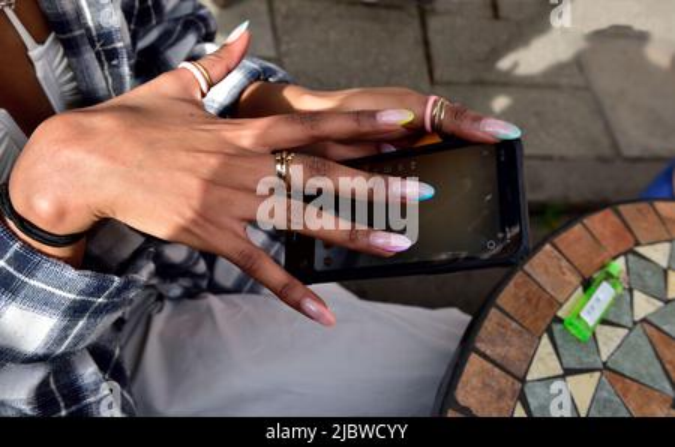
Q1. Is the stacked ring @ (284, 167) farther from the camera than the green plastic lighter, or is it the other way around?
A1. The green plastic lighter lies farther out.

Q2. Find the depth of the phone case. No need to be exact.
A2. Its depth is about 0.53 m.

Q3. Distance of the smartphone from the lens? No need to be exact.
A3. Estimated at 0.53 m.

